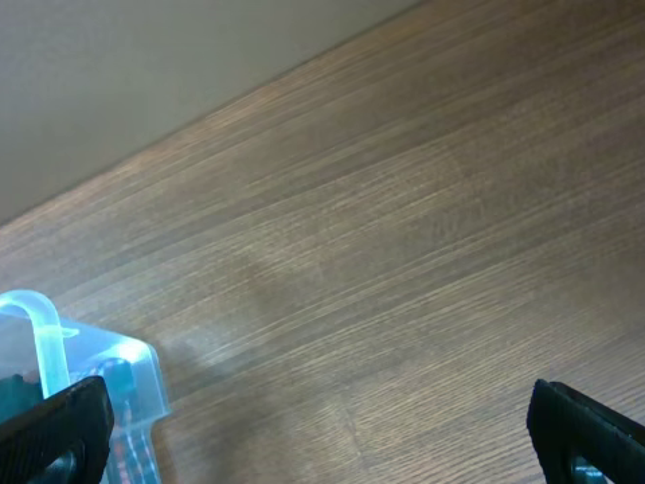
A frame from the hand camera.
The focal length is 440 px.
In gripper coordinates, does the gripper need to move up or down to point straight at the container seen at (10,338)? down
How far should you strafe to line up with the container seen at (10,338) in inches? 8.3 to the left
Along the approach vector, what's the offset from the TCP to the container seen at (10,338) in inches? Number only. 6.2
